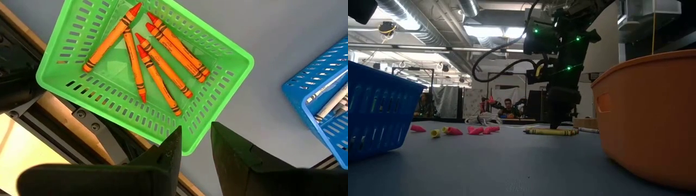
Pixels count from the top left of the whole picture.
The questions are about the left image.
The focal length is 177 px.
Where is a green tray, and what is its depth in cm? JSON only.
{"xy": [239, 60], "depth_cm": 16.0}
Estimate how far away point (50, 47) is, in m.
0.14
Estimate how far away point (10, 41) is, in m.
0.17
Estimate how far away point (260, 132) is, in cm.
24.7
